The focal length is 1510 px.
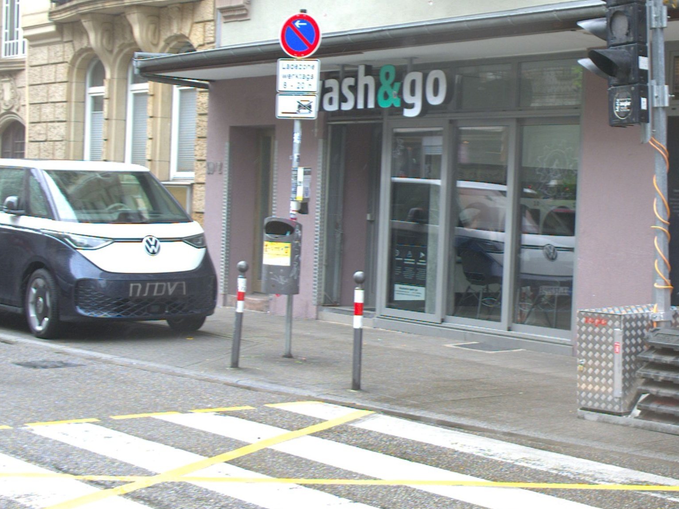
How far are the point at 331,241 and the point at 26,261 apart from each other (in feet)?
12.4

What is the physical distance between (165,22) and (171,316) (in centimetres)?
693

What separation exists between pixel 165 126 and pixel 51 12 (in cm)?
405

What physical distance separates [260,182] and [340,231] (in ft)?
7.36

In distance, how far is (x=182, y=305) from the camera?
634 inches

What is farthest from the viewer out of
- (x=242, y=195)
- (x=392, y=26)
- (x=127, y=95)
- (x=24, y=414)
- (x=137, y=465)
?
(x=127, y=95)

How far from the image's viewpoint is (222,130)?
797 inches

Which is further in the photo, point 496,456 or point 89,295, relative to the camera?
point 89,295

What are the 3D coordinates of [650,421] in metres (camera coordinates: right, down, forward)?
(2.15, 1.15, 10.46)

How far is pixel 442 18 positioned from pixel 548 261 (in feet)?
12.9

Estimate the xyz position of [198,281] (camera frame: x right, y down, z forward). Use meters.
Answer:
(-1.49, 0.28, 15.99)

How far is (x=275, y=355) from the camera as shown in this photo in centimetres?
1469

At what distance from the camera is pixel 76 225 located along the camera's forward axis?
51.7 feet

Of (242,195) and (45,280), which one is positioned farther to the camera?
(242,195)

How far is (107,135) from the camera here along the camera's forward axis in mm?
24236

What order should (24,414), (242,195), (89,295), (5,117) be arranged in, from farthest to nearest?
(5,117), (242,195), (89,295), (24,414)

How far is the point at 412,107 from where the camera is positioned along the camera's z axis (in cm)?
1619

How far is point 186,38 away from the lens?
21.4 metres

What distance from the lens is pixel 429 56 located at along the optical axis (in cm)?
1544

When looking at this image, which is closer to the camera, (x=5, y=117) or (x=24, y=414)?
(x=24, y=414)

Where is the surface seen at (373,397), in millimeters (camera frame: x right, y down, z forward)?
(267, 1118, 11903)

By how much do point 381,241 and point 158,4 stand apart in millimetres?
5275

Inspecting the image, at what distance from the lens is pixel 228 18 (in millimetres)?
20540
